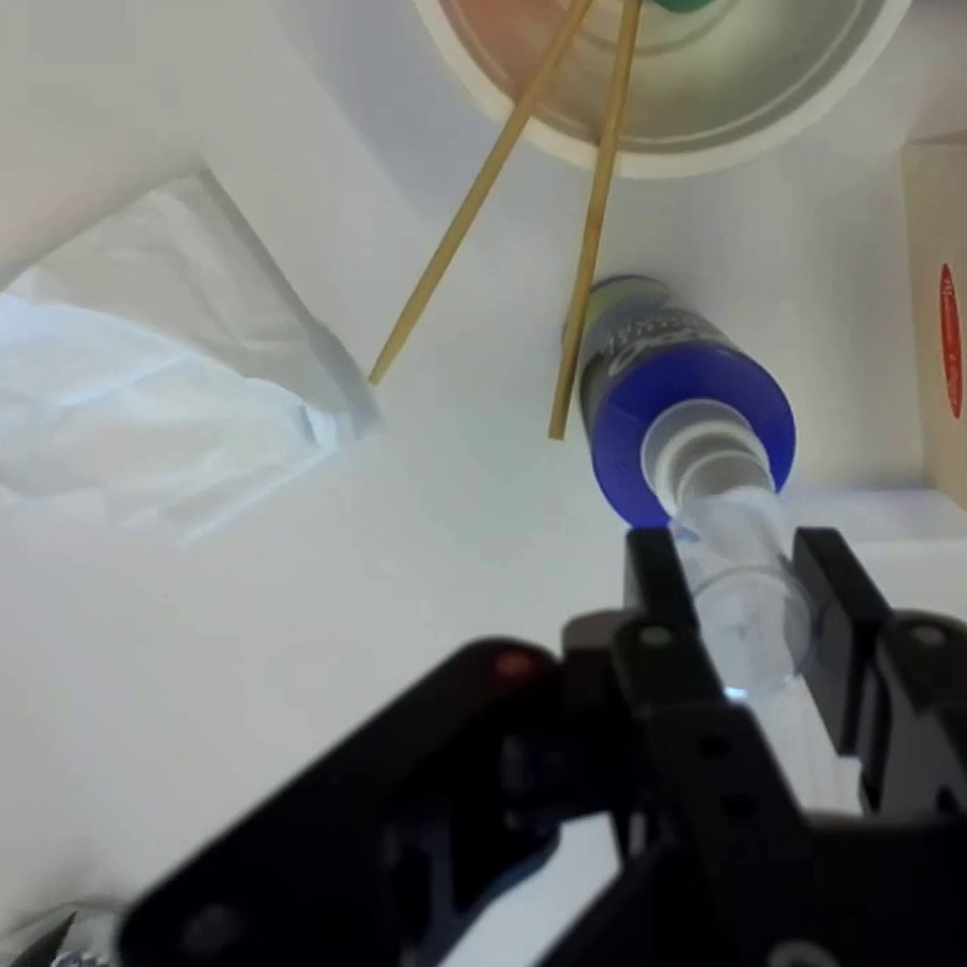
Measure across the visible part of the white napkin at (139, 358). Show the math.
Real size: about 11.5 cm
Endpoints: (74, 240), (228, 518)
Size in the image = sqrt((228 - 74)^2 + (518 - 240)^2) = 318 px
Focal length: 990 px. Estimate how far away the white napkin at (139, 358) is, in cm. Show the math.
Distance = focal length * real size / size in the image = 990 * 11.5 / 318 = 35.8 cm
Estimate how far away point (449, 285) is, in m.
0.36
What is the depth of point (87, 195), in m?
0.35
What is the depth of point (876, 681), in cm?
12.7
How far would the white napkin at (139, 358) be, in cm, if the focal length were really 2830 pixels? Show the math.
Distance = focal length * real size / size in the image = 2830 * 11.5 / 318 = 102.3 cm
